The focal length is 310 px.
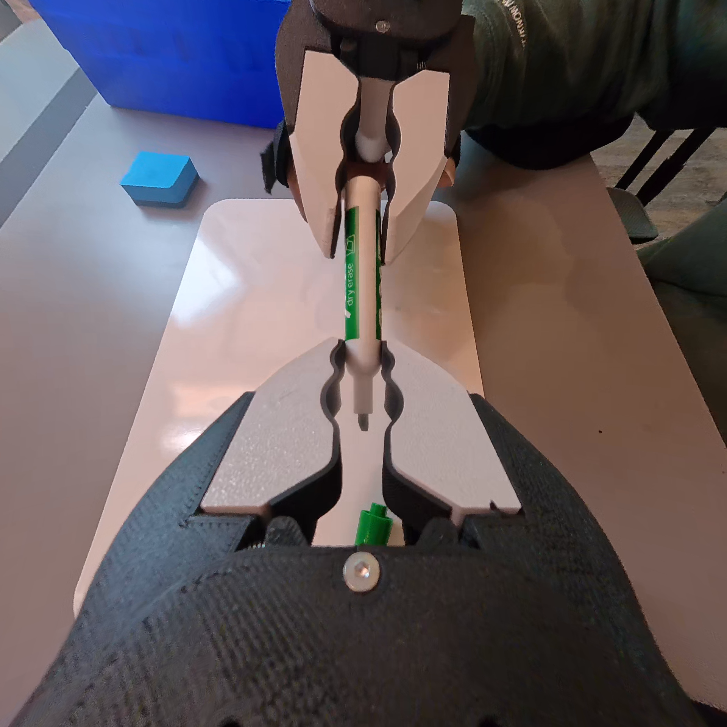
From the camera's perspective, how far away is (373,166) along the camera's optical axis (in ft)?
0.645

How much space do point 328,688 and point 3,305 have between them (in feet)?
1.153

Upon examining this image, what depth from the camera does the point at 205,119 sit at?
1.146ft

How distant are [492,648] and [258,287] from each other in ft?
0.817

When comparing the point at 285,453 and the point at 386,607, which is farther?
the point at 285,453

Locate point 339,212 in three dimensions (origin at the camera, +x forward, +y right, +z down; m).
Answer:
(0.144, -0.011, -0.071)

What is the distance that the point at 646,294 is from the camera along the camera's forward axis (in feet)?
0.804

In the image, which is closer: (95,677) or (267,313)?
(95,677)

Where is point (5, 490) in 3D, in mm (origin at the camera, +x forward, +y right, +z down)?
(181, -212, 75)

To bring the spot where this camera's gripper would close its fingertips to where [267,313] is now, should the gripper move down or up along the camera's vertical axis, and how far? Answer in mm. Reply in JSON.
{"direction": "up", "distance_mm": 30}

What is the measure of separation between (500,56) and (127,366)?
0.360 m

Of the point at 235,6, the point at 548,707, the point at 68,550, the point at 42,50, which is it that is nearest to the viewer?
the point at 548,707

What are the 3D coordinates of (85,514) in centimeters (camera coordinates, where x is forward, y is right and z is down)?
(17.6, -16.0, 8.7)

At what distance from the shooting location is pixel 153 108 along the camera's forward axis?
1.149 ft

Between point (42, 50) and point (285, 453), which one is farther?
point (42, 50)

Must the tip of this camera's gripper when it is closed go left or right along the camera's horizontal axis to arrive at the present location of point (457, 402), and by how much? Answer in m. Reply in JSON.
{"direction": "right", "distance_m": 0.029}

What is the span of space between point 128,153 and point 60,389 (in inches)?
10.51

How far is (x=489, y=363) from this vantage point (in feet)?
0.717

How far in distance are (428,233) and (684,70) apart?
0.251 m

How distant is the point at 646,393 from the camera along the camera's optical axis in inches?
8.25

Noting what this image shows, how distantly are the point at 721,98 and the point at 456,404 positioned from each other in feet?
1.306

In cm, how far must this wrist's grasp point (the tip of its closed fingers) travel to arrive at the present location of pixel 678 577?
21.2

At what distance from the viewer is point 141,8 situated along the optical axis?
0.265 metres

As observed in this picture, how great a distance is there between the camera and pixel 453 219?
0.916 feet

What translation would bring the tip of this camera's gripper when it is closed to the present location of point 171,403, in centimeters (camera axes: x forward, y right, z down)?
(5.9, -12.8, 3.6)

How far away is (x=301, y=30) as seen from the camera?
142mm

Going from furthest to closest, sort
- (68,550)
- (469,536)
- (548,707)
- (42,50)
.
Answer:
(42,50) → (68,550) → (469,536) → (548,707)
